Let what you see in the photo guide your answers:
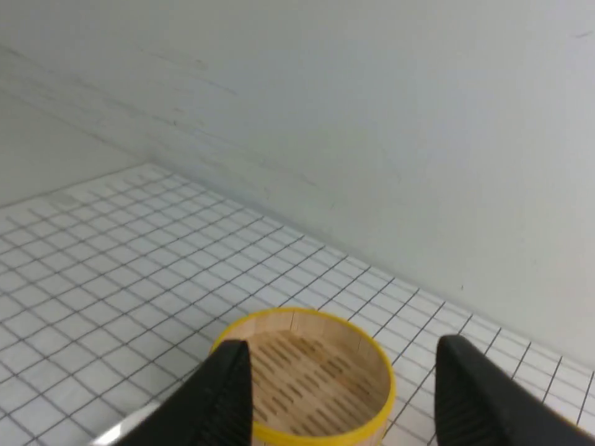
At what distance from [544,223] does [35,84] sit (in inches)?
48.45

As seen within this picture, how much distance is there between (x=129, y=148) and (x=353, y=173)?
23.43 inches

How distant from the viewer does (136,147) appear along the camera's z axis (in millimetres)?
1285

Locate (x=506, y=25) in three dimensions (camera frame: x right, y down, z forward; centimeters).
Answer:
(27.0, -25.5, 72.4)

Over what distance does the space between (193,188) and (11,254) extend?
0.388 m

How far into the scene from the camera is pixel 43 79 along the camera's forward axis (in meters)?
1.396

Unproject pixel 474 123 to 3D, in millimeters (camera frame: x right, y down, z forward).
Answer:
(252, -142, 797)

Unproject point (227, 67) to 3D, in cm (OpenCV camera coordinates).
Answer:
(-12.8, -28.3, 103.7)

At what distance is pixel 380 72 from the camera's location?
85.5cm

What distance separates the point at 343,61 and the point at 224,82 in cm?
26.6

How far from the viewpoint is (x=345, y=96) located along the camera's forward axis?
0.908 m

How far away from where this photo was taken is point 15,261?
88.2 centimetres

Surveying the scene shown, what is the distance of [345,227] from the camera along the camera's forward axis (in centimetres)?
100.7

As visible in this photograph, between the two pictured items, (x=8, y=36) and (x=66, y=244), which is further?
(x=8, y=36)

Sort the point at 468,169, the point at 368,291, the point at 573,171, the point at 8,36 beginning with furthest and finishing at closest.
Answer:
1. the point at 8,36
2. the point at 368,291
3. the point at 468,169
4. the point at 573,171

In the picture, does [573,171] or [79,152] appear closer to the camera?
[573,171]

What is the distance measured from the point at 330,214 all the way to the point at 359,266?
10.9cm

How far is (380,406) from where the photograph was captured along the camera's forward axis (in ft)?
2.113

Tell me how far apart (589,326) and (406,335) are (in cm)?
26.4

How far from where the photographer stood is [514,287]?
85.3 cm

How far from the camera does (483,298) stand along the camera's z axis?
890 millimetres

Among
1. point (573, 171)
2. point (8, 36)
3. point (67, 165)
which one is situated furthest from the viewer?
point (8, 36)
